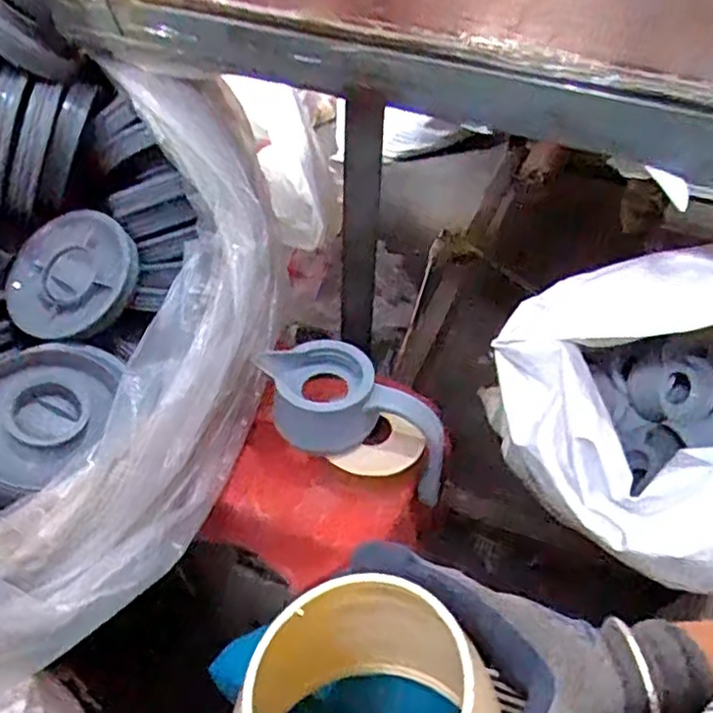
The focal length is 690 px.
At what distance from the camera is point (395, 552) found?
0.363 metres

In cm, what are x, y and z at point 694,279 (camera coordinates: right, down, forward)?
(34.0, -7.7, 68.9)

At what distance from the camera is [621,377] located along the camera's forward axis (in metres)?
0.890

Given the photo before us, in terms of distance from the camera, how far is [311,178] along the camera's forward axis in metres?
1.244

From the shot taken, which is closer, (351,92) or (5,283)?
(351,92)

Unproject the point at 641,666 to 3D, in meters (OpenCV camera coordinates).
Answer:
(0.152, 0.166, 0.367)

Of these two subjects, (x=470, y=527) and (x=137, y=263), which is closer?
(x=137, y=263)

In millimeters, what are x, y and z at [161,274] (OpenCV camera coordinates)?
(-199, -83, 698)

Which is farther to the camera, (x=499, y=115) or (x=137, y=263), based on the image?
(x=137, y=263)

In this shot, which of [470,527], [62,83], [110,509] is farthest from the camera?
[470,527]

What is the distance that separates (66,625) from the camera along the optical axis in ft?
1.472

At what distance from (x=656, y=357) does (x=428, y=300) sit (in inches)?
19.37

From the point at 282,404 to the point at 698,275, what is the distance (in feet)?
1.439

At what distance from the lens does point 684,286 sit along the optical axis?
692 mm

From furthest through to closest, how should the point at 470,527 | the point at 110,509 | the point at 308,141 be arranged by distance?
the point at 308,141 → the point at 470,527 → the point at 110,509

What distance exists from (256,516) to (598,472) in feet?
1.006

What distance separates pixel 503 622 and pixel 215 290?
343mm

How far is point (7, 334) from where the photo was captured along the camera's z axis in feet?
2.240

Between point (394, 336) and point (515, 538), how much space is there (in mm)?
445

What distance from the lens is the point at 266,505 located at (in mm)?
602

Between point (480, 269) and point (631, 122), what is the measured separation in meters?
0.769

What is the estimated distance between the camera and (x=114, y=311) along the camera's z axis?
2.292 feet

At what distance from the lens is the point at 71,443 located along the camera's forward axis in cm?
60.4
